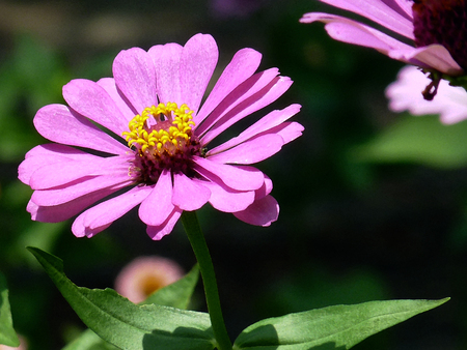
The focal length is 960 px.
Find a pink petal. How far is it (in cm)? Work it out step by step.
Position in the image: (80, 188)
Edges: (32, 200), (130, 178)
Size in the image = sqrt((130 - 32)^2 + (200 - 178)^2) = 100 px
Real size ≈ 1.9 cm
Depth = focal length * real size / size in the image = 960 * 1.9 / 100 = 18.2 cm
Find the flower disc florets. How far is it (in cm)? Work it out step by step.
Position in the image: (162, 142)
Edges: (141, 182), (182, 105)
Size in the image = sqrt((182 - 141)^2 + (182 - 105)^2) = 87 px
Real size ≈ 1.9 cm
Depth = focal length * real size / size in the image = 960 * 1.9 / 87 = 21.0 cm
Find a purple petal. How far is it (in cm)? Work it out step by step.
Position in the image: (74, 129)
Edges: (35, 114), (126, 151)
Size in the image = sqrt((126 - 35)^2 + (151 - 114)^2) = 98 px
Real size ≈ 2.1 cm
Depth = focal length * real size / size in the image = 960 * 2.1 / 98 = 20.6 cm
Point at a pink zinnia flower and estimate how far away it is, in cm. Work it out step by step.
Position in the image: (160, 140)
Edges: (19, 177), (299, 107)
Size in the image = sqrt((299 - 19)^2 + (177 - 107)^2) = 289 px
Real size ≈ 6.0 cm
Depth = focal length * real size / size in the image = 960 * 6.0 / 289 = 19.9 cm
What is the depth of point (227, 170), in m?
0.186
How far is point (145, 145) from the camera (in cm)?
20.9
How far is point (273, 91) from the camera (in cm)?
19.3
